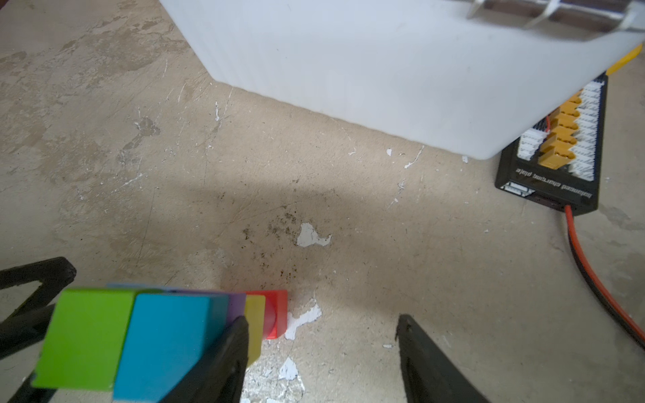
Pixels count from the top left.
Please report the distance between the lens and the black connector board at (558, 146). About 0.192 metres.
Please report the distance between the lens and the surface at (590, 62). About 0.110 metres.
Please report the distance between the lens and the surface at (427, 312). About 0.179 metres.
Please report the distance between the lens and the surface at (419, 382). About 0.075 metres.
